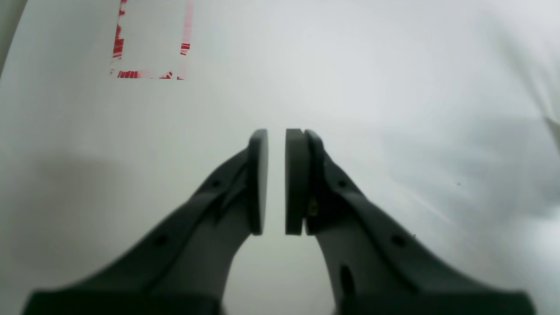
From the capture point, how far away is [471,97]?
0.804 feet

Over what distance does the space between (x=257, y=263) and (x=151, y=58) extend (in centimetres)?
24.0

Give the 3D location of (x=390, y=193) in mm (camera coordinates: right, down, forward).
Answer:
(104, 34, 229)

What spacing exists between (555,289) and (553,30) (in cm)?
26.5

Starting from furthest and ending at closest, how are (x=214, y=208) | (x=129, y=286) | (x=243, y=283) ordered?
1. (x=243, y=283)
2. (x=214, y=208)
3. (x=129, y=286)

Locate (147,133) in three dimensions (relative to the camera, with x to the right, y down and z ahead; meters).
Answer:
(-0.134, -0.024, 0.249)

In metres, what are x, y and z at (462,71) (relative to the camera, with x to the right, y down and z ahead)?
(0.191, -0.090, 0.251)

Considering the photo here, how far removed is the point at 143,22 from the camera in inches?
11.04

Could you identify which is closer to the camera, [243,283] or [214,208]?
[214,208]

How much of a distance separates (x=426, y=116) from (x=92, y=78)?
13.93 inches

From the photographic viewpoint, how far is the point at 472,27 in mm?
262

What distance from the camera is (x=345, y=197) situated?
0.252ft

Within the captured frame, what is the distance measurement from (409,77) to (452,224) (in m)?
0.150

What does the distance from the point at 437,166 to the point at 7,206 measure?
1.387 ft

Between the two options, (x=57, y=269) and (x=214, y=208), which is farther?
(x=57, y=269)

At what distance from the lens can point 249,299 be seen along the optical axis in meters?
0.211

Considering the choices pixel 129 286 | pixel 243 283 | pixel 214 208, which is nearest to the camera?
pixel 129 286

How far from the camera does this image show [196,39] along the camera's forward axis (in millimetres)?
273

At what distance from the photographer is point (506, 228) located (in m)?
0.218

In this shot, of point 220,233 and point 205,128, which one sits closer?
point 220,233

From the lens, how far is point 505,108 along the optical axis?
9.48 inches

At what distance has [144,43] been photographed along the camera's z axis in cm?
27.4

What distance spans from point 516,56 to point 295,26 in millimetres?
236
